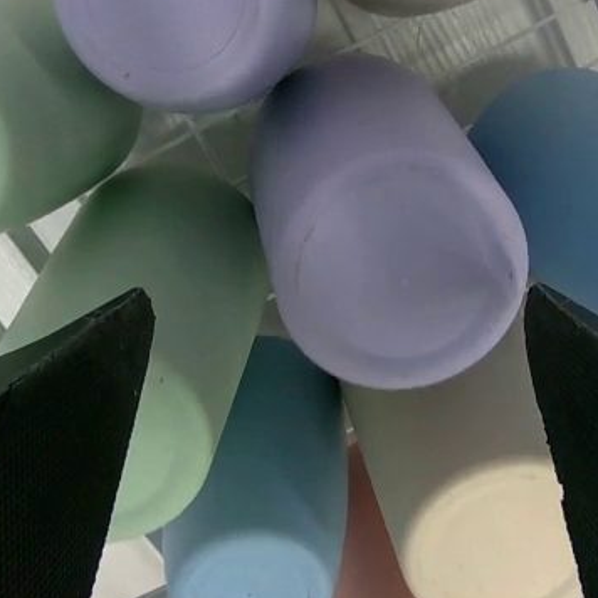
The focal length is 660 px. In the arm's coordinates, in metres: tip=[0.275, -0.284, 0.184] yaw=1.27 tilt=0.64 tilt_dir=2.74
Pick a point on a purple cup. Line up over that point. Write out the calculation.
Purple cup: at (392, 236)
Going straight down, the gripper lands at: (332, 295)
Error right in the picture ≈ 0.014 m
Error up in the picture ≈ 0.014 m
Picture right, in the arm's axes = (cos(yaw), sin(yaw)) = (cos(1.27), sin(1.27)) = (0.296, 0.955)
Picture up, in the arm's axes = (-sin(yaw), cos(yaw)) = (-0.955, 0.296)
Move = error right · picture right + error up · picture up = 0.014 · (0.296, 0.955) + 0.014 · (-0.955, 0.296) = (-0.009, 0.018) m
Target = tip + move = (0.275, -0.284) + (-0.009, 0.018) = (0.266, -0.266) m
Distance to move = √((-0.009)² + 0.018²) = 0.02012 m
Lined up before the move (within 0.02 m)? 0.02012 ≥ 0.02, so no
